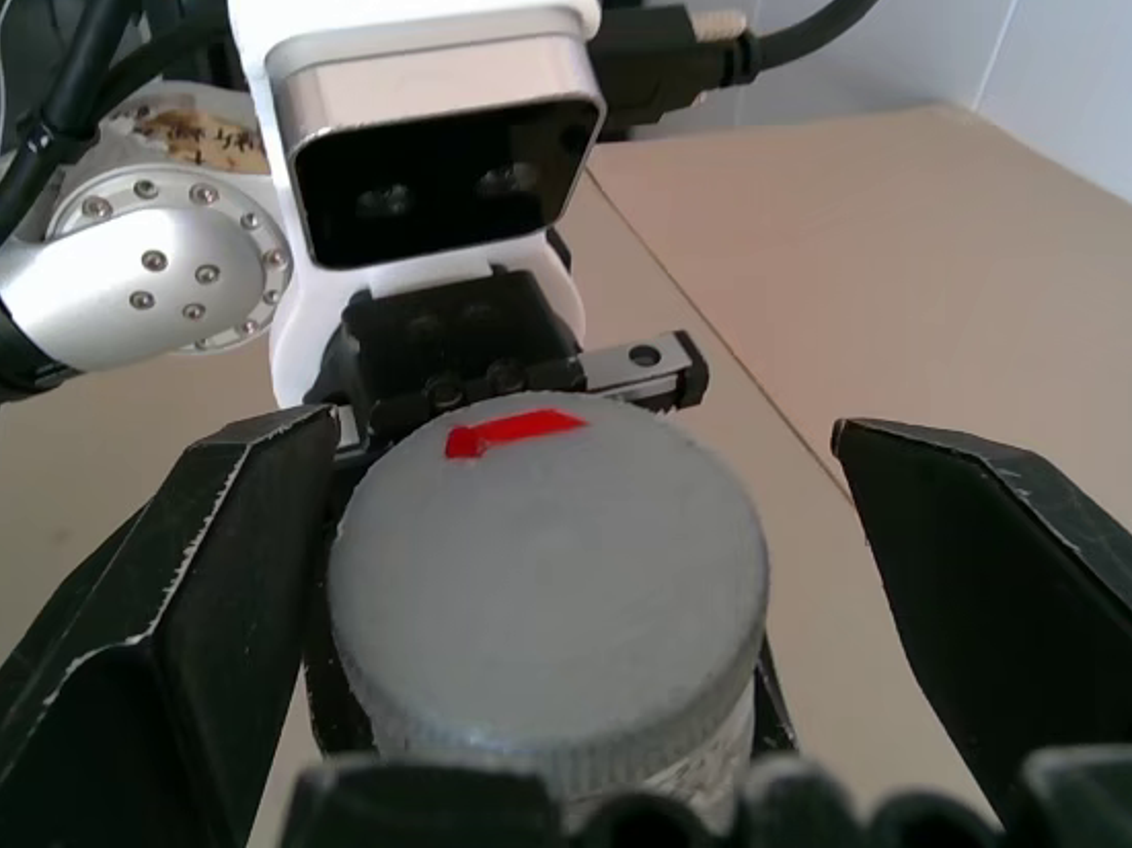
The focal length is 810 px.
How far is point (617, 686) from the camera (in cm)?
7.1
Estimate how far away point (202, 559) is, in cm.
6.3
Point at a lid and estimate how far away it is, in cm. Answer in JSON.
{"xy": [547, 571], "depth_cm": 8.2}
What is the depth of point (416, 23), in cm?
9.9
